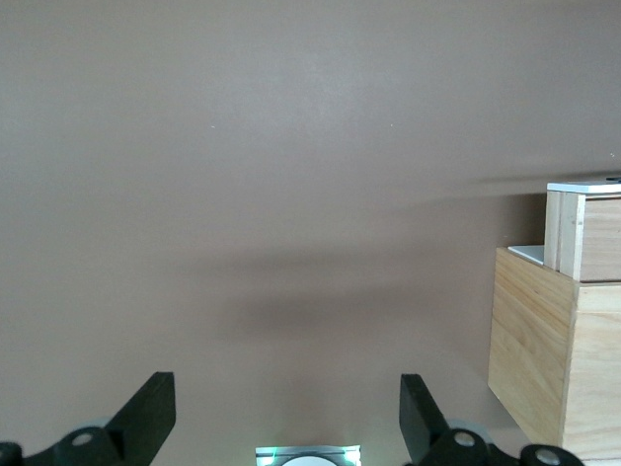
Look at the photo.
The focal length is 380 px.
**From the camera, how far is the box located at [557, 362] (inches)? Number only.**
17.2

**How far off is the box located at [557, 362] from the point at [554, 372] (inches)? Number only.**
0.5

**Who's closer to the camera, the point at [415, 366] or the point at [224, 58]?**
point at [224, 58]

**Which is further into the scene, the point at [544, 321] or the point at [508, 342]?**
point at [508, 342]

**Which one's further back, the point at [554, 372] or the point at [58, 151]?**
point at [58, 151]

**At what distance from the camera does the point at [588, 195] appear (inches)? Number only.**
16.5

